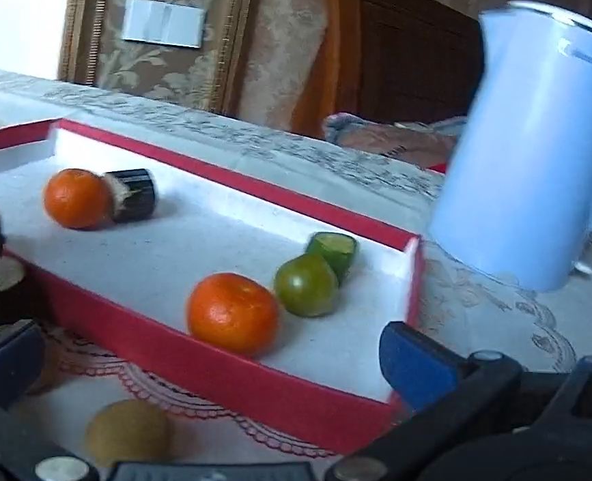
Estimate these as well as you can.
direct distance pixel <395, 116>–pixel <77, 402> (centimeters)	135.6
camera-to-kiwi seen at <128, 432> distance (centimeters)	15.9
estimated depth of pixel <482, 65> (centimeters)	169.1
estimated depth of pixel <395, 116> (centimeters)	142.1
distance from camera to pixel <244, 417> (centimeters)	21.0
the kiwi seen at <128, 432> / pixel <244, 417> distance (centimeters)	6.2
